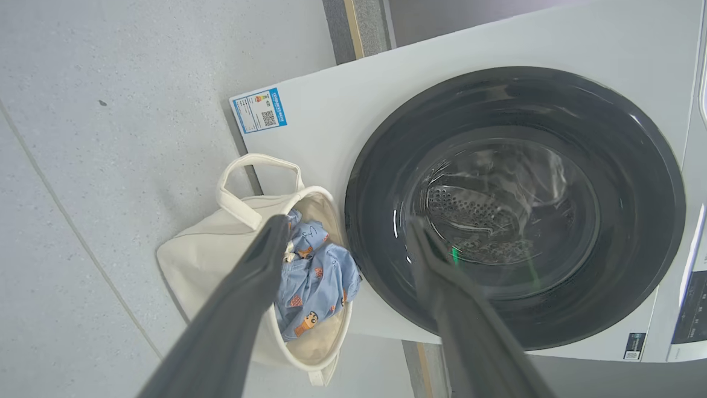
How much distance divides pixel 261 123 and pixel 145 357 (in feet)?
1.31

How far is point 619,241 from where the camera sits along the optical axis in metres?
0.42

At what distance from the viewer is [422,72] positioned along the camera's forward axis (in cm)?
42.2

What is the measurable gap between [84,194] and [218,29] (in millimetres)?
396

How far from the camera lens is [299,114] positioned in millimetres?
510

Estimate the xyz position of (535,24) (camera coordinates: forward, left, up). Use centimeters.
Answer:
(35.6, -22.6, 21.8)

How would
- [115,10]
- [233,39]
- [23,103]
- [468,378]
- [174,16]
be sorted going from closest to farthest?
1. [468,378]
2. [23,103]
3. [115,10]
4. [174,16]
5. [233,39]

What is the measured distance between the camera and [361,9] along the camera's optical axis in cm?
84.1

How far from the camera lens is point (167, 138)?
1.531 feet

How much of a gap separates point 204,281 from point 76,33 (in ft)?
1.17

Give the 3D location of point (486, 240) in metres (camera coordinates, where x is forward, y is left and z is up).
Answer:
(0.544, -0.242, -0.077)

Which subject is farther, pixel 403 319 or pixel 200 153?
pixel 403 319

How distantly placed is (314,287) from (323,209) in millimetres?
145

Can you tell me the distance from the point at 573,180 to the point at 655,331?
32.1cm

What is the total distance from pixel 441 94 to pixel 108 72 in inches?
17.82

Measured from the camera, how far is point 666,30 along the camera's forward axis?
0.31 metres

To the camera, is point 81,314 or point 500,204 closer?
point 81,314

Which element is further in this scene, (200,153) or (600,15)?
(200,153)

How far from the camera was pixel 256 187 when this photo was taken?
60.7cm

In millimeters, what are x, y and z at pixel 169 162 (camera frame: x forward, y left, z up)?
(464, 289, 56)

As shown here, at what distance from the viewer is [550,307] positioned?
1.619 feet

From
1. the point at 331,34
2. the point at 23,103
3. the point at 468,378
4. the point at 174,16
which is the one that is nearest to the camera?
the point at 468,378

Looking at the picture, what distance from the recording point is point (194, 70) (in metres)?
0.52
